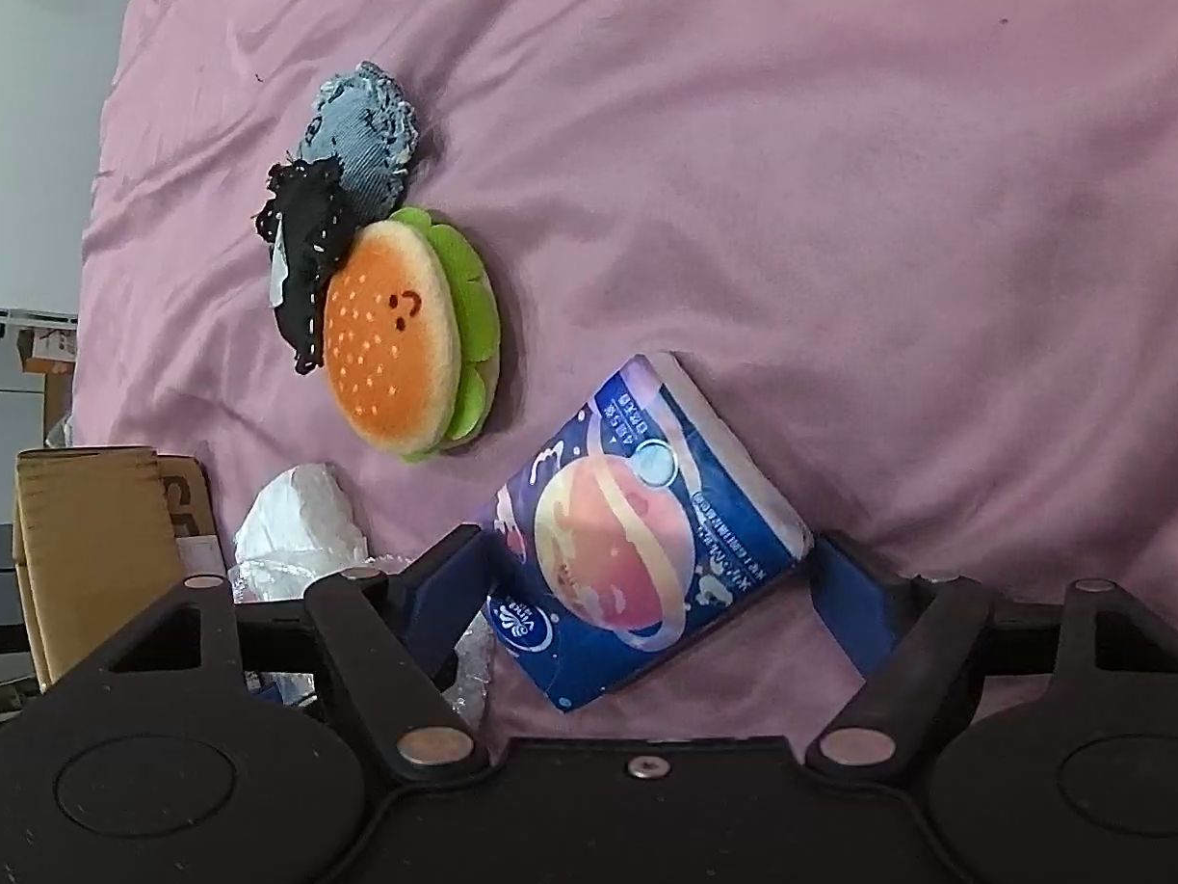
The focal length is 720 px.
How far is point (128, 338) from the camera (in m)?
0.36
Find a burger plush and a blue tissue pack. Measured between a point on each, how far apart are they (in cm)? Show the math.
Burger plush: pixel (411, 319), depth ≈ 15.5 cm
Blue tissue pack: pixel (641, 523), depth ≈ 12.9 cm
Gap in the image plane ≈ 6.5 cm
Depth gap = 15.5 − 12.9 = 2.6 cm
Total distance = √(gap in the image plane² + depth gap²) = √(6.5² + 2.6²) = 7.0 cm
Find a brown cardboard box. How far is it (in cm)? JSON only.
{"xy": [100, 523], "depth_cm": 23.4}
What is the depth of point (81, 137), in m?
1.07
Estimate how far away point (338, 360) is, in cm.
16.9
